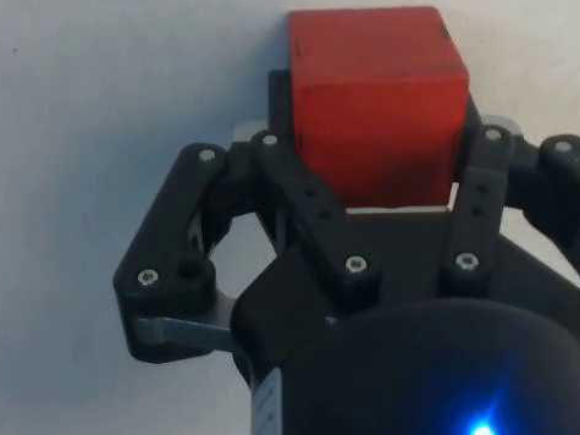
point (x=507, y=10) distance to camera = 24.8 cm.
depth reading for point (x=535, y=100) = 27.1 cm.
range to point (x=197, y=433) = 38.6 cm.
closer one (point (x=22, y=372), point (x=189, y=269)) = Point (x=189, y=269).
